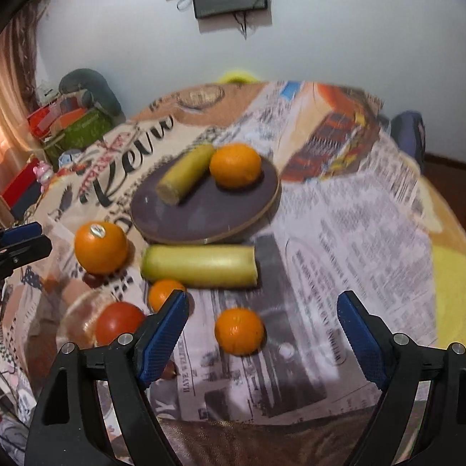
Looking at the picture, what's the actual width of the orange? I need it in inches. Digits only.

2.6

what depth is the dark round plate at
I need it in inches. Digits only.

9.8

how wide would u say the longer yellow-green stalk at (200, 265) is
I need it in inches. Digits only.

1.5

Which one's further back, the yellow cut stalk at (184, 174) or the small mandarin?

yellow cut stalk

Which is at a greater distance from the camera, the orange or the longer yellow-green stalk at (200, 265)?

orange

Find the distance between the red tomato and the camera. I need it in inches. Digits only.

5.1

